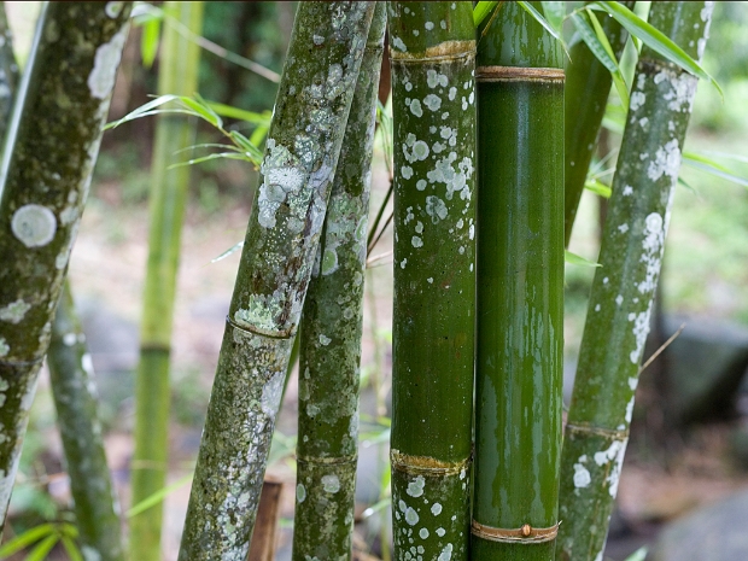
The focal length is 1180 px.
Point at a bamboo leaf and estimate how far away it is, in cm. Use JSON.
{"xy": [605, 53], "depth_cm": 114.8}
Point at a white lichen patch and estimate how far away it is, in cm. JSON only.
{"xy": [106, 65], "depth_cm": 88.8}
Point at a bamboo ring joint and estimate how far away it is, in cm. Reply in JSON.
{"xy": [518, 74], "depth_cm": 109.3}
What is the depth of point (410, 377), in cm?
110.4
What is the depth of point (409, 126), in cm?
105.2
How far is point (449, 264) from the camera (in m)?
1.073
